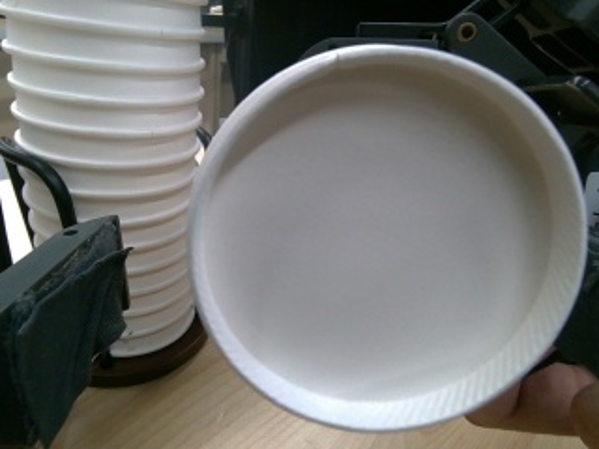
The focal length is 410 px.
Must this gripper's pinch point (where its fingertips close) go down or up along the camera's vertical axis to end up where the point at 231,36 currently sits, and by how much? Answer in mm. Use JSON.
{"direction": "up", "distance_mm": 745}

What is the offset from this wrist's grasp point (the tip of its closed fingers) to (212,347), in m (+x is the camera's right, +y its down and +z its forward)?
(-0.061, 0.076, 0.145)

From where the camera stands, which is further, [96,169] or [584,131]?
[96,169]

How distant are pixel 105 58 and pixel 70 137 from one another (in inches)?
1.43

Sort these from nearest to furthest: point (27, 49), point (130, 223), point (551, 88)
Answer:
point (551, 88)
point (27, 49)
point (130, 223)

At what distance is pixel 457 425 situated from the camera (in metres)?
0.23

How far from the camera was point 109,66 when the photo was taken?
15.5cm

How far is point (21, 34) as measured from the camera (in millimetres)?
154

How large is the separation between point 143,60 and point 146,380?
0.557 feet

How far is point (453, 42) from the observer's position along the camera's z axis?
0.384 feet

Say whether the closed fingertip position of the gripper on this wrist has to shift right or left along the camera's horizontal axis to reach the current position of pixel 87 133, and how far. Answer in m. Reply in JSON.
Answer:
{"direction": "left", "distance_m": 0.093}

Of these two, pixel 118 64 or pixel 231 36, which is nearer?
pixel 118 64

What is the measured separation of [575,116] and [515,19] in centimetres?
3.6

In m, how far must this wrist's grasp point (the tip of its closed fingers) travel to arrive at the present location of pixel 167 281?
0.14

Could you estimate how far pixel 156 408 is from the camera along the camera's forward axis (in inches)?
8.42

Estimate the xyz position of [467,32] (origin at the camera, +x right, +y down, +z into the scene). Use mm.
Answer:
(48, -55, 118)

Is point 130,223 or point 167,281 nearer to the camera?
point 130,223

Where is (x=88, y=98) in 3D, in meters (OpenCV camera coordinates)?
(-0.084, -0.050, 0.158)

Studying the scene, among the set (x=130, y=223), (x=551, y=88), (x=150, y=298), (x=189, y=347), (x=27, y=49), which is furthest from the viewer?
(x=189, y=347)

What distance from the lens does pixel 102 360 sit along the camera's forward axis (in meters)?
0.22

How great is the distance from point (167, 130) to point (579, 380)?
173mm

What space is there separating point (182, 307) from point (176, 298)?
0.01 meters

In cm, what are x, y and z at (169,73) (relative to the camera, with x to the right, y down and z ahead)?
(-5.6, -6.4, 17.1)

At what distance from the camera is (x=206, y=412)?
21.5 cm

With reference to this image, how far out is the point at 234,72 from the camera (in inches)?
64.52

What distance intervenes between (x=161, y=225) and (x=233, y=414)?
4.25 inches

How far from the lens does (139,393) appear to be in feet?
0.72
